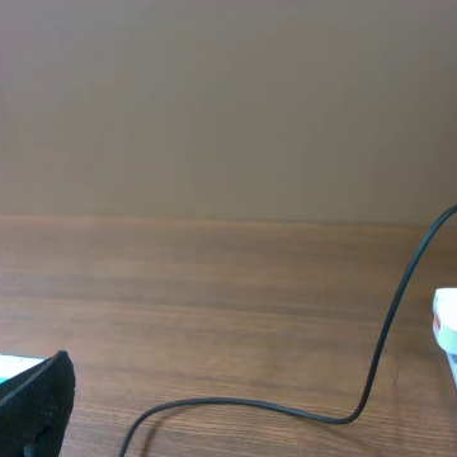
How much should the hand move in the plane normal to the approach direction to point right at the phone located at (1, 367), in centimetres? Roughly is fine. The gripper should go 24 centimetres left and 19 centimetres down.
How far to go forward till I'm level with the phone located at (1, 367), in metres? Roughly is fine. 0.20 metres ahead.
